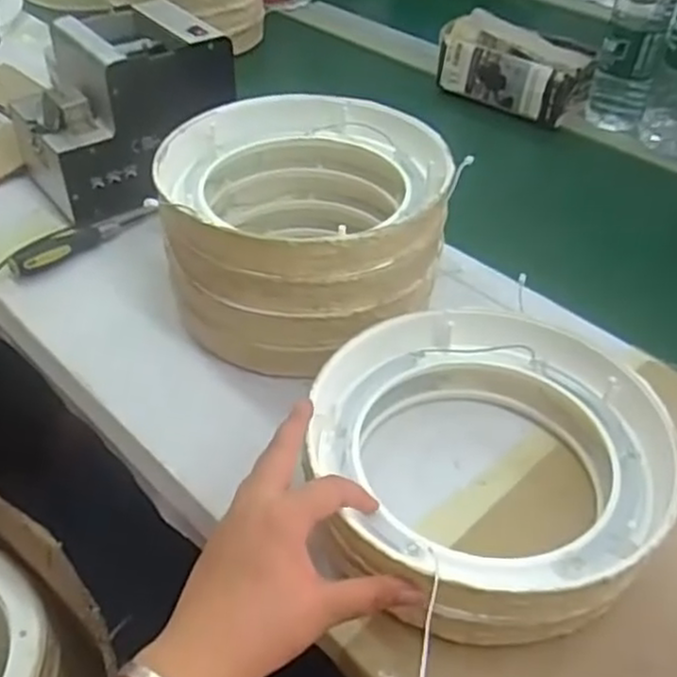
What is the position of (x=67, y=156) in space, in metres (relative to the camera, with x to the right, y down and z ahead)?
(-0.233, -0.157, 0.630)

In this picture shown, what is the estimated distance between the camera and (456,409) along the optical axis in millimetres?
527

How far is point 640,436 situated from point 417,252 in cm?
18.8

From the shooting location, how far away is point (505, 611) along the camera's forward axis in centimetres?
37.9

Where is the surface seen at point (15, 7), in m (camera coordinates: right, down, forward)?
(-0.439, -0.450, 0.996)

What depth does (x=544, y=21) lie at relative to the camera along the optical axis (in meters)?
1.145

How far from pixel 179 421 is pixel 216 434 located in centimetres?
3.0

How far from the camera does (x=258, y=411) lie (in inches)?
20.70

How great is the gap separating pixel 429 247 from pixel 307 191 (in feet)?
0.493

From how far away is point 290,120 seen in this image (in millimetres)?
599

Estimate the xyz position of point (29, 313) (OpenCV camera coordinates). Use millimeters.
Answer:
(-250, -20, 593)

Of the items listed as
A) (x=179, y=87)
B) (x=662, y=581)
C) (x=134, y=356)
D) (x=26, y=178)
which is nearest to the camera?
(x=662, y=581)

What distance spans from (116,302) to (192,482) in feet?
0.668

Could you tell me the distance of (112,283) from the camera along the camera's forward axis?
629 millimetres

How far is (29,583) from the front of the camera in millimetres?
594

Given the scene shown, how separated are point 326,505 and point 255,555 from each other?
0.152ft

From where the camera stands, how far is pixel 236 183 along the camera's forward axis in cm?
61.8

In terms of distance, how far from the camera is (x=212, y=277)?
50.2 centimetres

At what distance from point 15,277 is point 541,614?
48.6 centimetres

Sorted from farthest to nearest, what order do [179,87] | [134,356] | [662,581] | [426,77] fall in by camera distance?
1. [426,77]
2. [179,87]
3. [134,356]
4. [662,581]

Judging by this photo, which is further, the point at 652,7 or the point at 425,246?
the point at 652,7

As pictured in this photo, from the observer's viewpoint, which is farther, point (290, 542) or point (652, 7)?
point (652, 7)

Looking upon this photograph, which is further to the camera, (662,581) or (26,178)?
(26,178)
